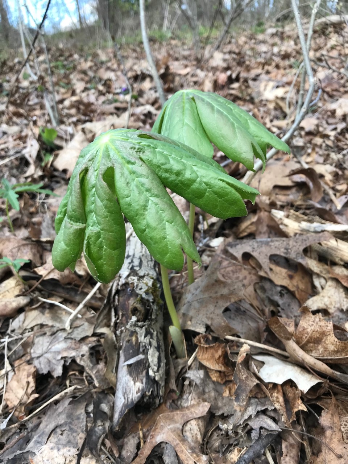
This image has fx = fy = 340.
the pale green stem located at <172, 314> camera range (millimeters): 283
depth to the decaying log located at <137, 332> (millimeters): 287
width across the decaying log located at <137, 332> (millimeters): 40
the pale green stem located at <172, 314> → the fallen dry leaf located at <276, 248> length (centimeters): 12.9
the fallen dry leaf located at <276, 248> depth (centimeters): 34.2
